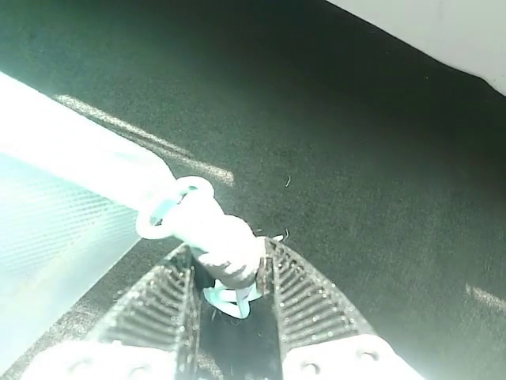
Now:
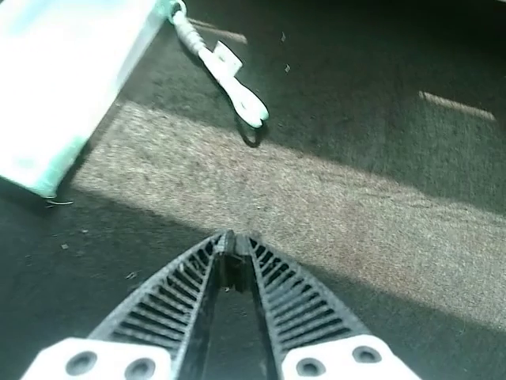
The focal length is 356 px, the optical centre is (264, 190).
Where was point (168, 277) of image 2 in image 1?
on the gripper
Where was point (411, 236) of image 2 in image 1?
out of view
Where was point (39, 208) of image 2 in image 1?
out of view
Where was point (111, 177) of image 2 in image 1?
out of view
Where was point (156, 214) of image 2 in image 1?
out of view
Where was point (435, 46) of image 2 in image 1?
[481, 205]
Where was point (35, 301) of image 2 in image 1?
out of view
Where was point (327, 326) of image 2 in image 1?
on the gripper
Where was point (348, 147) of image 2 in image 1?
hidden
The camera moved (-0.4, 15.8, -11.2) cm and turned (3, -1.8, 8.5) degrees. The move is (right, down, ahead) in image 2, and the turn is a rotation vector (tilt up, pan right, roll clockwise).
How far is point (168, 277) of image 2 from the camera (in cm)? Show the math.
Same point in image 1: it moves with the camera, so can't triangulate
Depth ≈ 10.2 cm
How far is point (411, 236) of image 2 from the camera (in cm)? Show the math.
Same point in image 1: out of view, so can't triangulate
Depth ≈ 30.9 cm
